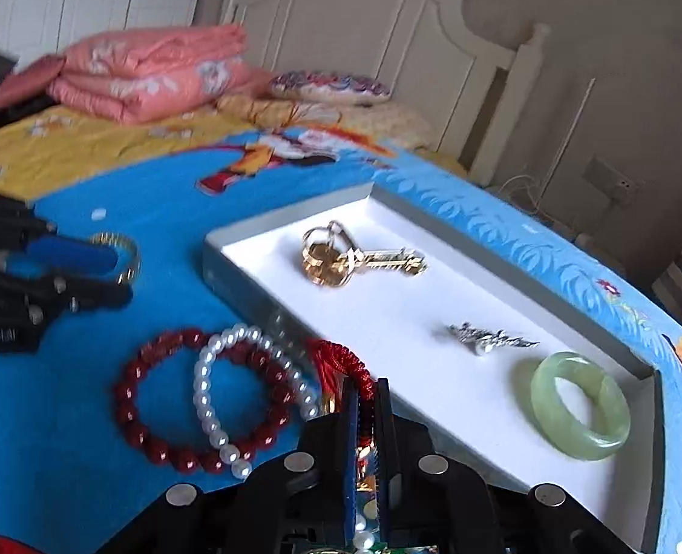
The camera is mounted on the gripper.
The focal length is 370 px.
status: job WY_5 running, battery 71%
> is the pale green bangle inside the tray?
Yes, it is
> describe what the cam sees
Black gripper jaws hold a red braided cord item near some bead bracelets, next to a shallow white-bottomed tray with a gold key-like piece, a silver ornament and a green bangle.
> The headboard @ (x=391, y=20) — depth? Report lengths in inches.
roughly 42.7 in
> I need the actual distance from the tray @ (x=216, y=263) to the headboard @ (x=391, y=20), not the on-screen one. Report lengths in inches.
roughly 50.6 in
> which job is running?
Job WY_5
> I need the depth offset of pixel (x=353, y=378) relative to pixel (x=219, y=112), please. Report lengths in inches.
roughly -36.7 in
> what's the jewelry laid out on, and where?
It's on a bed with a blue patterned cover in a bedroom.
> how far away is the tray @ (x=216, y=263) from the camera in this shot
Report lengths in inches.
roughly 7.6 in
